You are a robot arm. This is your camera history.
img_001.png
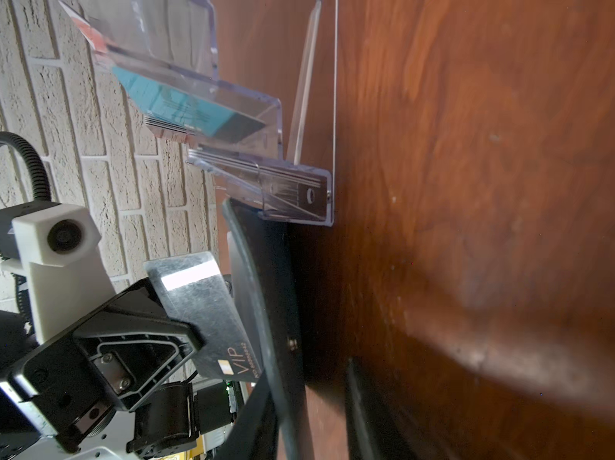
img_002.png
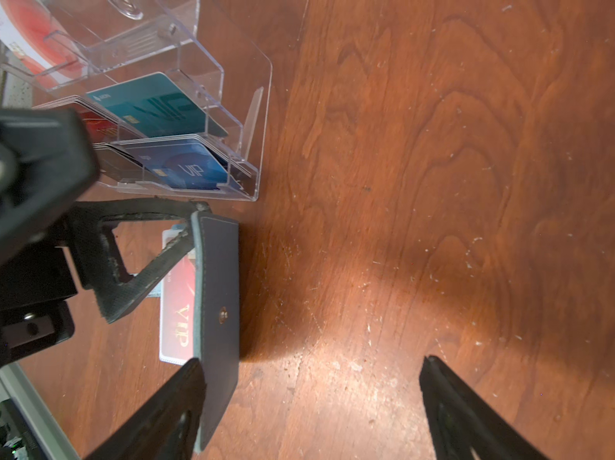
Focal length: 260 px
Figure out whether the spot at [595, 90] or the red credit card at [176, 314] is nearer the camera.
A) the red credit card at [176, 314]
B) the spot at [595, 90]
B)
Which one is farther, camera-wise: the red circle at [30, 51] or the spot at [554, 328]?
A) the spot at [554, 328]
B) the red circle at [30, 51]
B)
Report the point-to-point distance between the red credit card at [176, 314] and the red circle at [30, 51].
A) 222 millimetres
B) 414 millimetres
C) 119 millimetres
A)
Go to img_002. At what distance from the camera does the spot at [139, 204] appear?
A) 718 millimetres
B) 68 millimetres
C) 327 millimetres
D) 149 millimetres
D)
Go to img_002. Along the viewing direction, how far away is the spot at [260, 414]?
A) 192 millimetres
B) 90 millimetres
A)
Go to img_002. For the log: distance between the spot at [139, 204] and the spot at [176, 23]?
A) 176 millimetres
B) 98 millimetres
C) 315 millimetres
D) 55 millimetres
B)
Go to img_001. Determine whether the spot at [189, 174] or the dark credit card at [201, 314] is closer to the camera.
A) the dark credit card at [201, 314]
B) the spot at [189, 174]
A)
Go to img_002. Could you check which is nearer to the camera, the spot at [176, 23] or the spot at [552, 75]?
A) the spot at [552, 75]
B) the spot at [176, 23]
A)
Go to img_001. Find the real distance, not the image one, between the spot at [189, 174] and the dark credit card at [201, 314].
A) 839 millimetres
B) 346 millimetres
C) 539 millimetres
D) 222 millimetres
C)
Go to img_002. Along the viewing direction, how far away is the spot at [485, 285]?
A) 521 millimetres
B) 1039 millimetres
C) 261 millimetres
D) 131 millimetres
D)
